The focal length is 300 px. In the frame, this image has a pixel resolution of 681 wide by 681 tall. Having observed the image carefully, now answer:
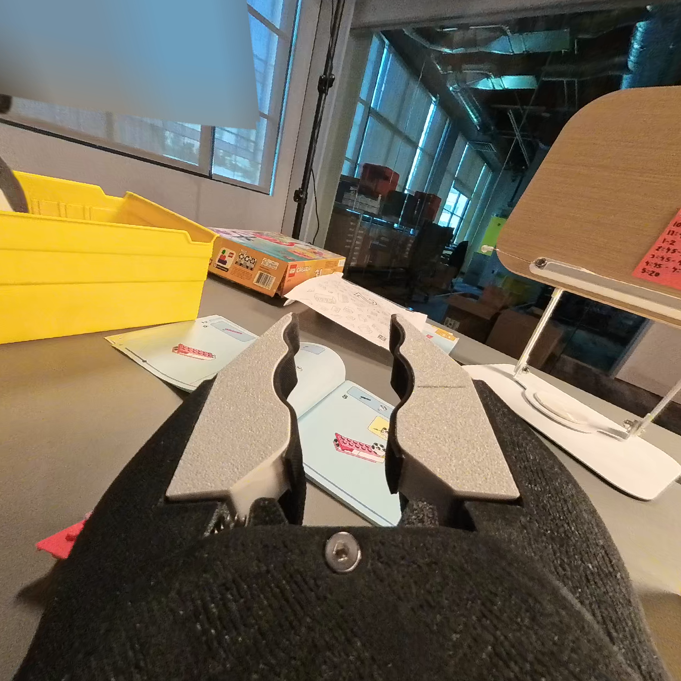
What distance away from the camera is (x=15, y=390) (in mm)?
201

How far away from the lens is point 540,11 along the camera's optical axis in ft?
6.936

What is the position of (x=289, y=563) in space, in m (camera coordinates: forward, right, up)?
(0.049, -0.008, -0.036)

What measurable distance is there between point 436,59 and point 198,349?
16.092ft

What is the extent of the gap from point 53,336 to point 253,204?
347.5 cm

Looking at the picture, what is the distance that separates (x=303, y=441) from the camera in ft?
0.729

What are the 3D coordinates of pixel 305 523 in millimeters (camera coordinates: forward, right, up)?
(169, -20, -104)

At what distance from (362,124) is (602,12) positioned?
2.441m

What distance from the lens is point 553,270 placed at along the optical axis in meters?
0.348

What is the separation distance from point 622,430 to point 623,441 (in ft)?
0.134

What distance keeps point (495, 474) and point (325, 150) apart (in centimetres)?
397.2

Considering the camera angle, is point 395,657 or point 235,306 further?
point 235,306

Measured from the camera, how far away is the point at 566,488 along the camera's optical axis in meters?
0.062

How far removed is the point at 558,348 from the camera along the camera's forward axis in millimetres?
2671

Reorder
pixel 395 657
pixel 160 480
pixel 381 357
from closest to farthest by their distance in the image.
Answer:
1. pixel 395 657
2. pixel 160 480
3. pixel 381 357

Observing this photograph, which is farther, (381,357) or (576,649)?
(381,357)

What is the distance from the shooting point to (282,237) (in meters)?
0.672

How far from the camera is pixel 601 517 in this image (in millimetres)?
236

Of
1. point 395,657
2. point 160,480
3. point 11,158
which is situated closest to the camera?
point 395,657

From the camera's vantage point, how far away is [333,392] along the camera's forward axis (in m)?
0.288

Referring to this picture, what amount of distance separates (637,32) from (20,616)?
4.538m

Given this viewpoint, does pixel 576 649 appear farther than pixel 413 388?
No

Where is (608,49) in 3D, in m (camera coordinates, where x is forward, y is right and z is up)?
(2.836, 2.535, 2.753)
